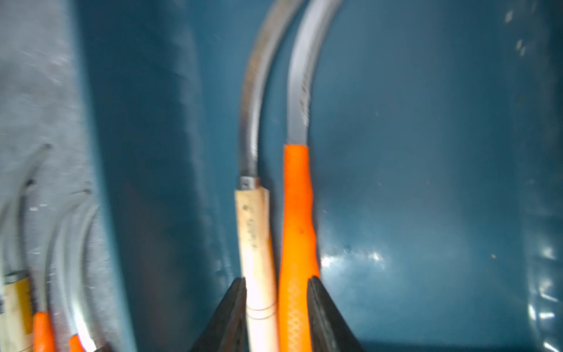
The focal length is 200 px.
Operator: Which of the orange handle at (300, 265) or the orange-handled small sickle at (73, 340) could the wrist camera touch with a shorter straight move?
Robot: the orange handle
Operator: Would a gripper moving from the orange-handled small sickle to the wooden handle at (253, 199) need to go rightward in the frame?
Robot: yes
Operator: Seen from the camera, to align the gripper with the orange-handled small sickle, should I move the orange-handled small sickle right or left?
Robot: right
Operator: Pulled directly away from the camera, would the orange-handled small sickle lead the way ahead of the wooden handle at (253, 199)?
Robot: yes
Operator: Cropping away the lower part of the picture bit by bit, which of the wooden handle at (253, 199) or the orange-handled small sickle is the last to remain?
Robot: the wooden handle
